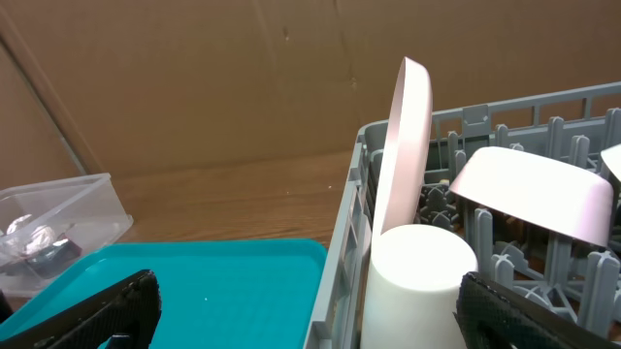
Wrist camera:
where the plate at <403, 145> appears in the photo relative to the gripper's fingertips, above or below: Above.
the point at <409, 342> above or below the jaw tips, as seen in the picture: Below.
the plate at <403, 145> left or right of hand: Right.
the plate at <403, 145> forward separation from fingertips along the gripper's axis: 0.128 m.
